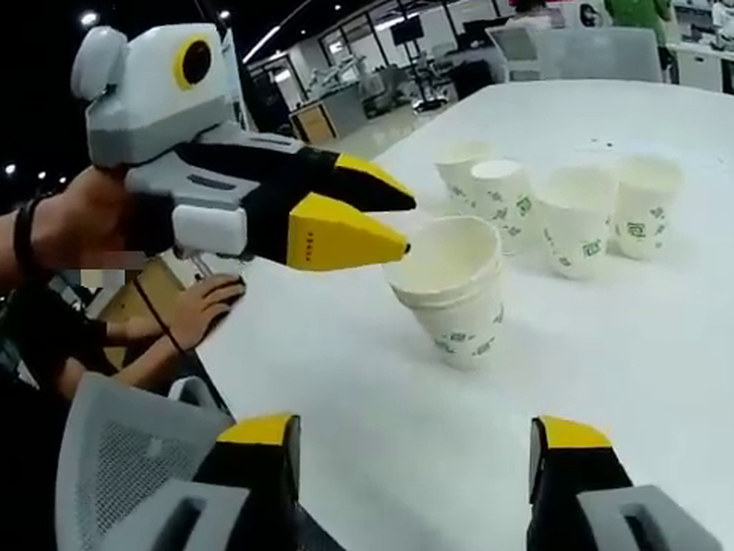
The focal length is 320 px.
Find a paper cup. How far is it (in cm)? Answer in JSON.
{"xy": [453, 321], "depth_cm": 19.6}
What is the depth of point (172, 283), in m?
1.372
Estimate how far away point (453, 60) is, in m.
3.678
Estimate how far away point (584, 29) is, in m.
0.748
